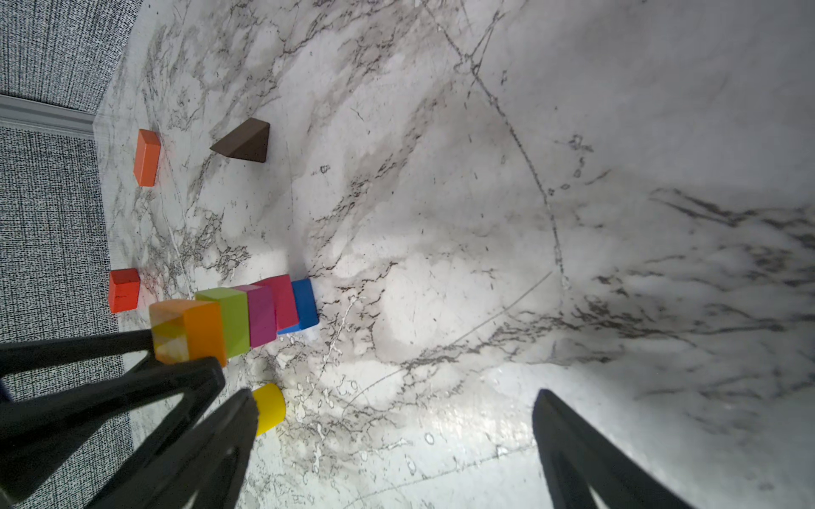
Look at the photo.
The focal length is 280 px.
the spot where the dark brown wedge located at (x=245, y=142) is: what camera-relative move (left/right, up/down, forward/back) gets the tower located at (x=265, y=311) there?
3.3cm to the left; 10.3cm up; 4.0cm forward
Would the gripper's fingertips need to travel more than 30cm in a straight line to reach the orange slab located at (x=146, y=156)? Return a boolean.
true
The yellow cylinder located at (x=268, y=407): move left or right to align with the gripper?
right
On the screen, which way vertically is the dark brown wedge located at (x=245, y=142) from the yellow cylinder located at (x=268, y=407)? Up or down?
up
